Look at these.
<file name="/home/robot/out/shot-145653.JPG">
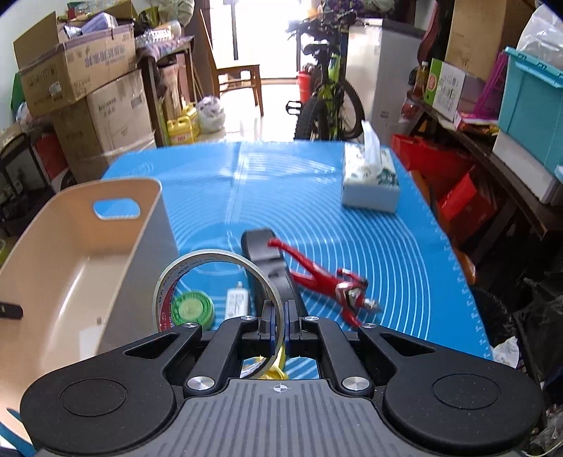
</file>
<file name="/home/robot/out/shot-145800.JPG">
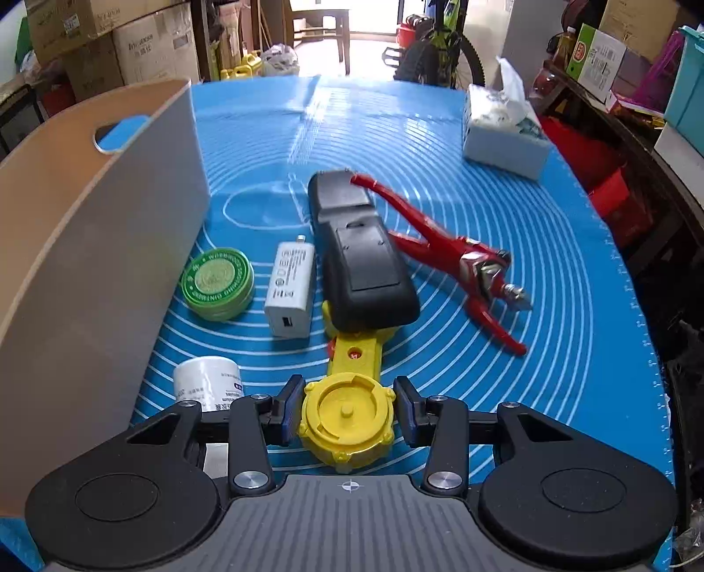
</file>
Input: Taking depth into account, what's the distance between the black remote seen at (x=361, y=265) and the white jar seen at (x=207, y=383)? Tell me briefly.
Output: Somewhere around 10.2 centimetres.
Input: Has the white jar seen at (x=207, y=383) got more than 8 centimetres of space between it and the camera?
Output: yes
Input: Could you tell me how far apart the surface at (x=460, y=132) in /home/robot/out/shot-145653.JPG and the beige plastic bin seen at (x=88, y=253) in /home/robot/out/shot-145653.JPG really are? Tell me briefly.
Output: Best guess: 106.4 centimetres.
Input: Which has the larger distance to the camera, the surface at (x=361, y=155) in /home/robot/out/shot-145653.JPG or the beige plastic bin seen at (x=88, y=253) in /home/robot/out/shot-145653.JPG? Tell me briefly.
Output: The surface at (x=361, y=155) in /home/robot/out/shot-145653.JPG is further.
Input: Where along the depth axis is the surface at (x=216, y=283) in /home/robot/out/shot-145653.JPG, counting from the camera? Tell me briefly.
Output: Estimated at 31.4 centimetres.
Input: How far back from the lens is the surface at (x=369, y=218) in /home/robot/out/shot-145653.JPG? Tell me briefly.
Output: About 39.3 centimetres from the camera.
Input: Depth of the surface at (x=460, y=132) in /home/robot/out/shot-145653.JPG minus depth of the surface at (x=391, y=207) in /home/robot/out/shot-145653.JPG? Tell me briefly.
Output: Around 29.6 centimetres deeper.
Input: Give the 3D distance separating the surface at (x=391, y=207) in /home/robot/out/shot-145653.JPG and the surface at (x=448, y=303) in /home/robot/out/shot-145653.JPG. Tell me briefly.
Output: Roughly 17.6 centimetres in a straight line.
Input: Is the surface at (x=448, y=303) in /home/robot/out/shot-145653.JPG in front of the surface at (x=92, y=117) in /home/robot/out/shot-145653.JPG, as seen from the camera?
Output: yes
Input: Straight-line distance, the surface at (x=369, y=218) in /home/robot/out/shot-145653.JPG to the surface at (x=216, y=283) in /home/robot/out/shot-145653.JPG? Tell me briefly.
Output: Close to 24.7 centimetres.
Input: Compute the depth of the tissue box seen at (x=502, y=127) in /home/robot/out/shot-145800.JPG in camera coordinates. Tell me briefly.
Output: The tissue box seen at (x=502, y=127) in /home/robot/out/shot-145800.JPG sits about 26.9 centimetres away.
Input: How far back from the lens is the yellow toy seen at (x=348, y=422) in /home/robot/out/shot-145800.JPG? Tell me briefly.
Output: Estimated at 11.9 centimetres.
